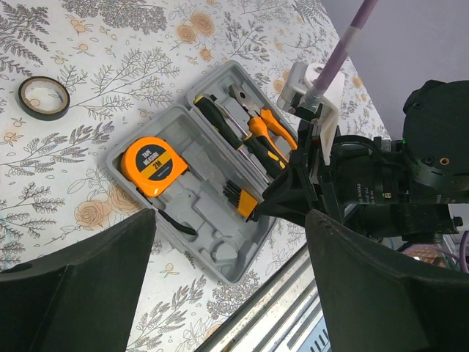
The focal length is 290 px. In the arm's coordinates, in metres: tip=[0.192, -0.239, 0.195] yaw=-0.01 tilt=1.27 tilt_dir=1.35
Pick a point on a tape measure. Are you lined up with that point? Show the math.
Tape measure: at (152, 165)
Spot straight below the gripper: (133, 246)
Offset right in the picture ≈ 0.002 m
Offset up in the picture ≈ 0.081 m
Picture right, in the arm's axes = (cos(yaw), sin(yaw)) = (cos(-0.01), sin(-0.01)) = (1.000, -0.010)
Picture up, in the arm's axes = (-sin(yaw), cos(yaw)) = (0.010, 1.000)
Move = offset right · picture right + offset up · picture up = 0.002 · (1.000, -0.010) + 0.081 · (0.010, 1.000) = (0.003, 0.081) m
Target = tip + move = (0.192, -0.239) + (0.003, 0.081) = (0.195, -0.158) m
Distance to move = √(0.003² + 0.081²) = 0.081 m
Lined up (within 0.02 m)? 0.081 ≥ 0.02, so no
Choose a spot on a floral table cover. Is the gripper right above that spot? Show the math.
Floral table cover: at (126, 58)
Spot straight below the gripper: (133, 246)
Offset right in the picture ≈ -0.035 m
Offset up in the picture ≈ 0.222 m
Picture right, in the arm's axes = (cos(yaw), sin(yaw)) = (cos(-0.01), sin(-0.01)) = (1.000, -0.010)
Picture up, in the arm's axes = (-sin(yaw), cos(yaw)) = (0.010, 1.000)
Move = offset right · picture right + offset up · picture up = -0.035 · (1.000, -0.010) + 0.222 · (0.010, 1.000) = (-0.033, 0.222) m
Target = tip + move = (0.192, -0.239) + (-0.033, 0.222) = (0.159, -0.017) m
Distance to move = √((-0.033)² + 0.222²) = 0.224 m
Lined up (within 0.02 m)? 0.224 ≥ 0.02, so no
